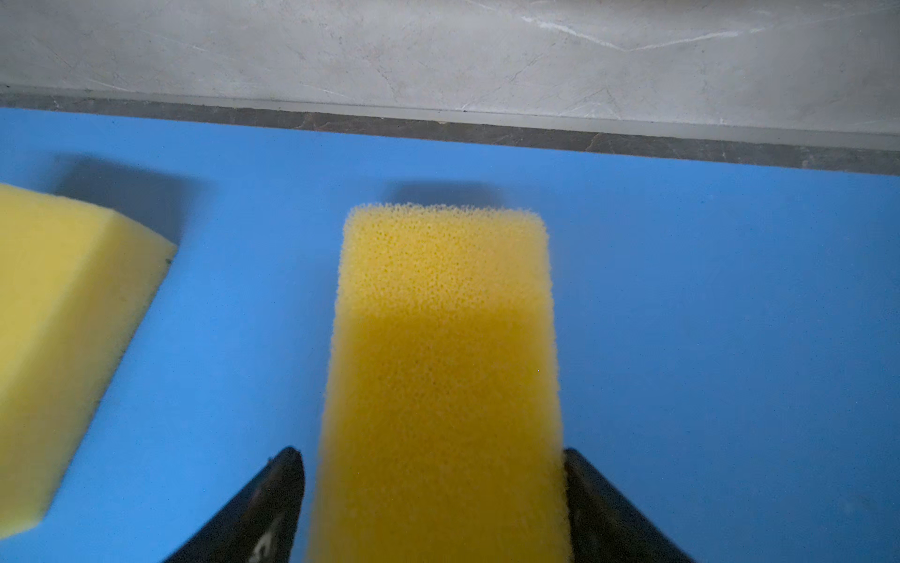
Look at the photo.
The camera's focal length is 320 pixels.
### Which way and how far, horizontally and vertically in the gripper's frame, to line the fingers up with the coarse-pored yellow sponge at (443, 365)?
0.5 cm to the right / 2.5 cm up

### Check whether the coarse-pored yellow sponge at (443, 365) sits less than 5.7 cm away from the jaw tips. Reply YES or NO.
YES

